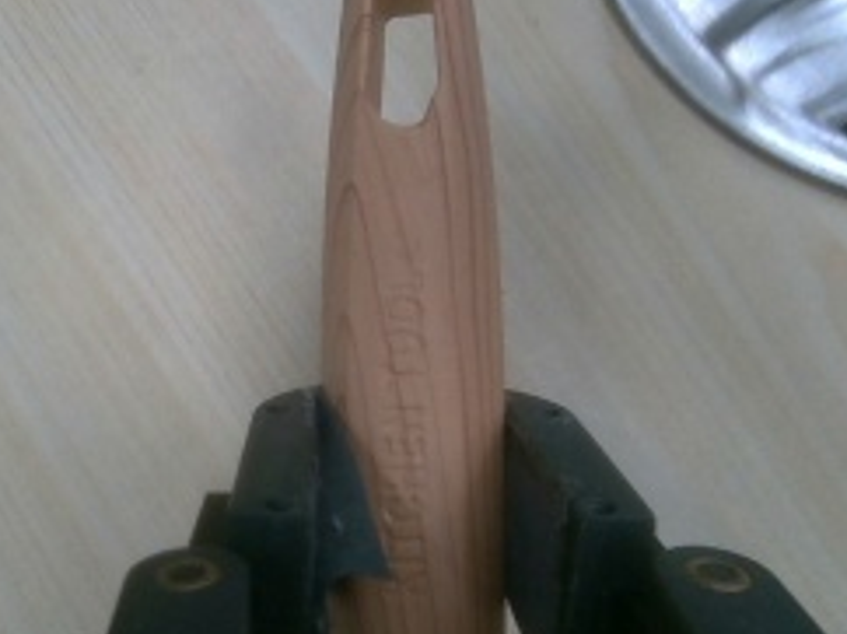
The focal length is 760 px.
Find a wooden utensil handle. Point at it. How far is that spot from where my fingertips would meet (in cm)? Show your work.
Where the fingertips would meet: at (394, 457), depth ≈ 11.2 cm
Wooden utensil handle: at (418, 243), depth ≈ 9.0 cm
Ahead = object depth − fingertip depth = 9.0 − 11.2 = -2.2 cm
Right of the fingertips ≈ 0.1 cm
Down from the fingertips ≈ -2.7 cm
Straight-line distance = √(ahead² + right² + down²) = √((-2.2)² + 0.1² + (-2.7)²) = 3.5 cm
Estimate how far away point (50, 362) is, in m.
0.139
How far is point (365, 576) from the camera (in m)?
0.087
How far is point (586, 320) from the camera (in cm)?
14.4
